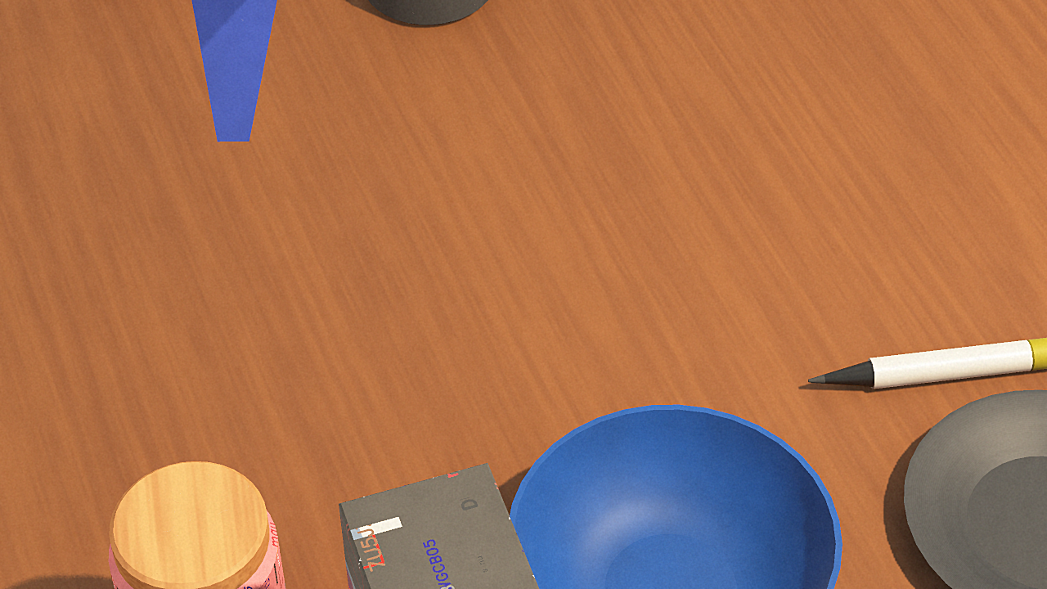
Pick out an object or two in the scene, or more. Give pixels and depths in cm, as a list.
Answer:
- marker (942, 365): 116.7 cm

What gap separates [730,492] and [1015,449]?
0.146 m

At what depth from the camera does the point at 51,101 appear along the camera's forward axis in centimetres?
131.9

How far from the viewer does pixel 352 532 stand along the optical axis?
91.1 cm

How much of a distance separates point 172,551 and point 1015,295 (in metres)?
0.481

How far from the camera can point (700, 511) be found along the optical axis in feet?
3.666

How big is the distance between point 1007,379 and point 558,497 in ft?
0.808

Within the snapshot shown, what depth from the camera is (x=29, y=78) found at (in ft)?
4.370

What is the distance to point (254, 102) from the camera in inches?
35.40

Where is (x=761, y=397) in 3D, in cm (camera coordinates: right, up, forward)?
(11.9, -5.2, 117.2)

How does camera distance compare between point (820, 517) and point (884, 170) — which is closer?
point (820, 517)

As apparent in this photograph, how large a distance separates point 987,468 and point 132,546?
42.1 cm

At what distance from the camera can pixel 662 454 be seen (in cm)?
111.8

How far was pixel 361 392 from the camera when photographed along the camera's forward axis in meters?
1.178

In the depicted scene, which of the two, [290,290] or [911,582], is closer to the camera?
[911,582]

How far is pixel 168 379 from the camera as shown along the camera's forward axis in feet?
3.886

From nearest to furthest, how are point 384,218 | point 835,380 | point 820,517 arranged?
point 820,517 → point 835,380 → point 384,218

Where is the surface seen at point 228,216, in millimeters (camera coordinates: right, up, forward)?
(-159, 42, 1259)
